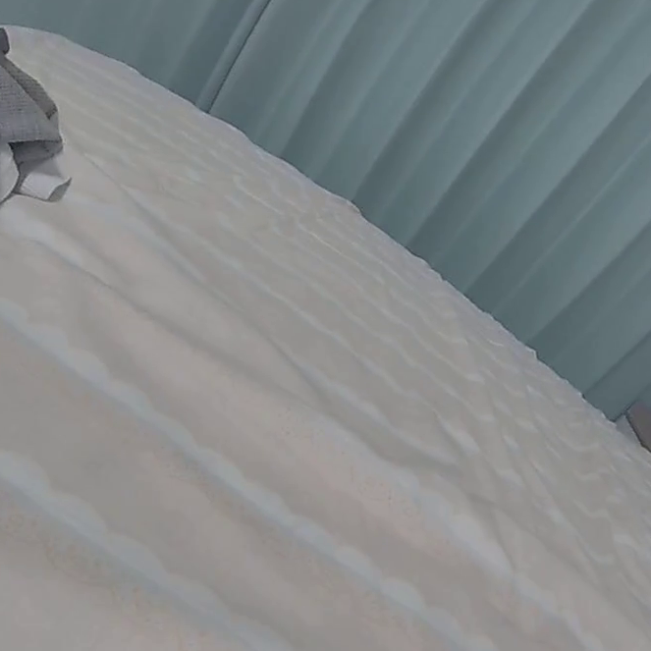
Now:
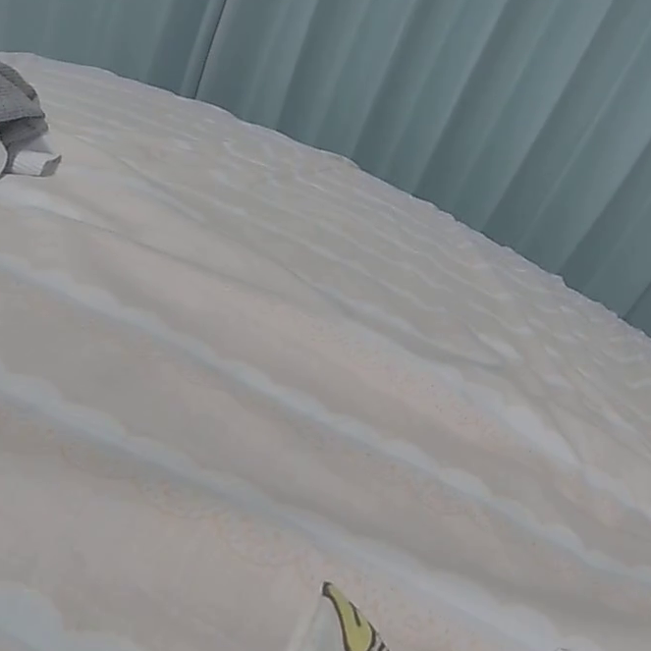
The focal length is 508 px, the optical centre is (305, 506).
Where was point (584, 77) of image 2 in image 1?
[594, 157]
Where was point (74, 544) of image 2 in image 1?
[53, 646]
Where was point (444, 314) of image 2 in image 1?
[414, 401]
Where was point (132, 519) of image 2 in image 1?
[104, 624]
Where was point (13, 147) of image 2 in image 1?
[25, 167]
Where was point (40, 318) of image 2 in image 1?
[32, 387]
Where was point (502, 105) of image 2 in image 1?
[509, 171]
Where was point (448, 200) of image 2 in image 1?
[440, 254]
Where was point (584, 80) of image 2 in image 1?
[593, 160]
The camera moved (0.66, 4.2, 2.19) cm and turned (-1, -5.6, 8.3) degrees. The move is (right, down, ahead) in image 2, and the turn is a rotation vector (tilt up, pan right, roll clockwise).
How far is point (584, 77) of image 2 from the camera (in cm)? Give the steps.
Same point in image 1: (594, 157)
Lens distortion: too large to triangulate
Depth ≈ 78.3 cm
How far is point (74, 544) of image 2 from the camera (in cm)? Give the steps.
Same point in image 1: (53, 646)
Lens distortion: too large to triangulate
Depth ≈ 13.7 cm
